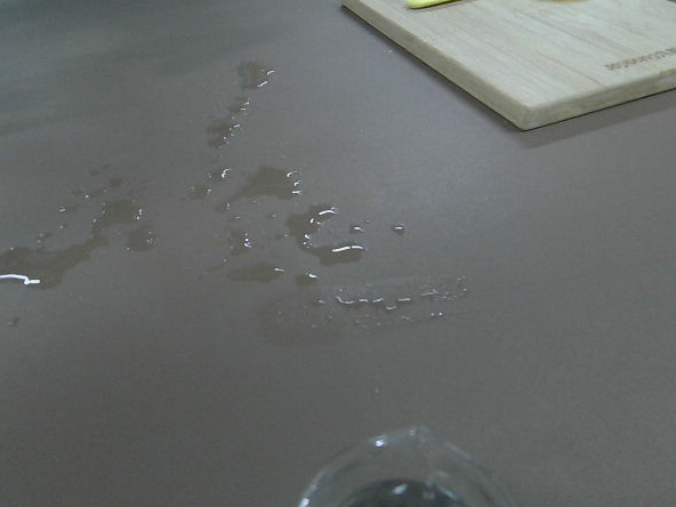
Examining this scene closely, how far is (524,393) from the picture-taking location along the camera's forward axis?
0.20 metres

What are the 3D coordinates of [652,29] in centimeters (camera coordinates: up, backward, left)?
(18.3, -42.2, -25.6)

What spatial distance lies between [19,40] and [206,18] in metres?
0.20

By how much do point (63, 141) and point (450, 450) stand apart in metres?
0.35

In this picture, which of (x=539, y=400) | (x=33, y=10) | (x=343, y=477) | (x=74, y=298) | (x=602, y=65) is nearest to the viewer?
(x=343, y=477)

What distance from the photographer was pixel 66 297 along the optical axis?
262 mm

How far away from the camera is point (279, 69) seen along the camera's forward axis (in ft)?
1.50

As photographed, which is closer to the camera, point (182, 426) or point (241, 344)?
point (182, 426)

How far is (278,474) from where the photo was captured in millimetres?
185

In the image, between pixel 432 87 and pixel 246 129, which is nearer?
pixel 246 129

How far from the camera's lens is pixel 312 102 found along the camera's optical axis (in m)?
0.41

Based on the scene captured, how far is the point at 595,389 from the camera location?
0.657ft

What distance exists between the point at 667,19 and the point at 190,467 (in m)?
0.49

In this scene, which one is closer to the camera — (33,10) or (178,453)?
(178,453)

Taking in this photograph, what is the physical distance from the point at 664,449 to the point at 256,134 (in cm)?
30.0

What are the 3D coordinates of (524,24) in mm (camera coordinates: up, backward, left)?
(196, -450, -160)

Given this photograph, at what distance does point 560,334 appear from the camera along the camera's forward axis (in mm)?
222

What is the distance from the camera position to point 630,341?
0.707 ft

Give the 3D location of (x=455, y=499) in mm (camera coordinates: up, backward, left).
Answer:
(-77, -165, -37)

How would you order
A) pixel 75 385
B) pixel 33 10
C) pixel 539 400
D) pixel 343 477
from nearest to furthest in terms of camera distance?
pixel 343 477, pixel 539 400, pixel 75 385, pixel 33 10

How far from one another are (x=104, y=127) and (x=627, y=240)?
358 mm

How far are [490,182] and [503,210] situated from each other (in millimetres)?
27

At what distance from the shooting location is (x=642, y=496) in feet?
0.56
